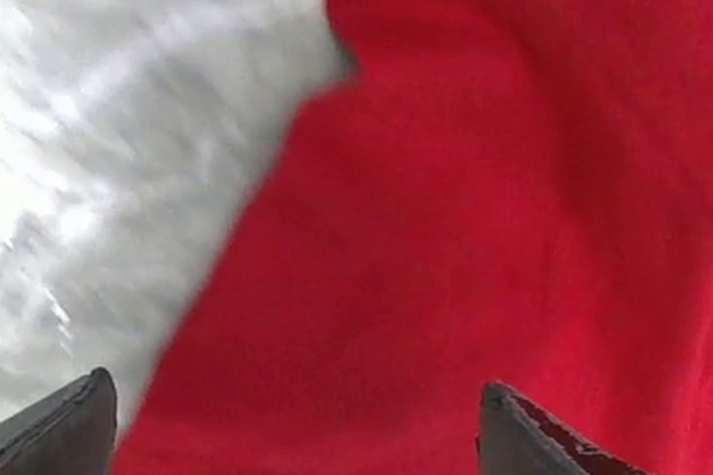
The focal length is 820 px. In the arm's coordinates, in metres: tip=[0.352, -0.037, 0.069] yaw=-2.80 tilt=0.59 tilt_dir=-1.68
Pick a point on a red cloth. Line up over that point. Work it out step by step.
Red cloth: pixel (651, 161)
Where the gripper would land: (239, 293)
Gap right in the image ≈ 0.100 m
Gap up in the image ≈ 0.032 m
Image right, in the arm's axes = (cos(yaw), sin(yaw)) = (cos(-2.80), sin(-2.80)) = (-0.942, -0.335)
Image up, in the arm's axes = (-sin(yaw), cos(yaw)) = (0.335, -0.942)
Move = gap right * image right + gap up * image up = 0.100 * (-0.942, -0.335) + 0.032 * (0.335, -0.942) = (-0.083, -0.064) m
Goal = tip + move = (0.352, -0.037) + (-0.083, -0.064) = (0.269, -0.101) m
Length of the move = sqrt((-0.083)^2 + (-0.064)^2) = 0.105 m
Lined up to begin with (within 0.02 m)? 0.105 >= 0.02, so no
